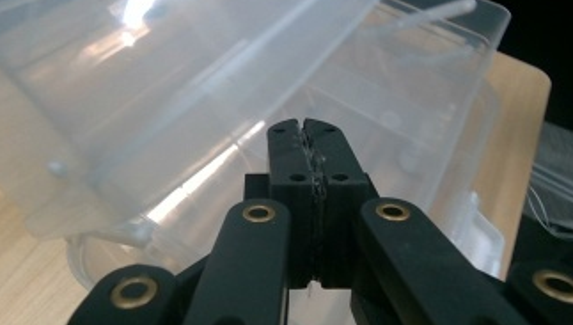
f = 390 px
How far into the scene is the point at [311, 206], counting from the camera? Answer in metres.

0.09 metres

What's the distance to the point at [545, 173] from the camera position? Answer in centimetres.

132 centimetres

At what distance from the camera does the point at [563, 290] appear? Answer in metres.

0.06 metres

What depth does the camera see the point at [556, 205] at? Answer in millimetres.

1249 millimetres

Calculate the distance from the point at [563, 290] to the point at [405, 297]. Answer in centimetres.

3 centimetres

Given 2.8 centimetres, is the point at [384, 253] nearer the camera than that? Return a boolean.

false

